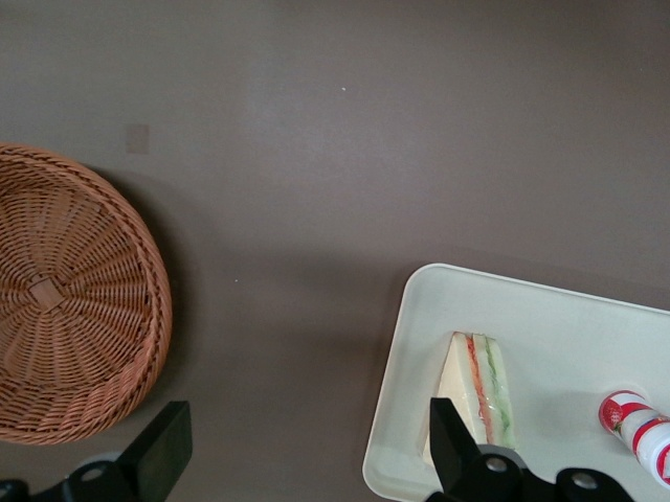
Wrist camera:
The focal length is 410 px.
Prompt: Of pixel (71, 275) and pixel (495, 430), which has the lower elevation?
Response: Pixel (71, 275)

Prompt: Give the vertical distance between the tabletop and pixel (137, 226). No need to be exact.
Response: About 0.06 m

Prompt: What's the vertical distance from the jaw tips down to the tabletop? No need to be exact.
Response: About 0.26 m

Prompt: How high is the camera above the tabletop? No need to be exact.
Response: About 0.41 m

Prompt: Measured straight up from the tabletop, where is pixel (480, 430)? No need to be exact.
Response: About 0.07 m

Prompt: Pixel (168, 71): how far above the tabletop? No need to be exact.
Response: About 0.00 m

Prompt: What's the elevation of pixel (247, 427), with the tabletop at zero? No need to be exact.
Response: About 0.00 m

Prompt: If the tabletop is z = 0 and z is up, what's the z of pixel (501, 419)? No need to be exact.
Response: About 0.07 m

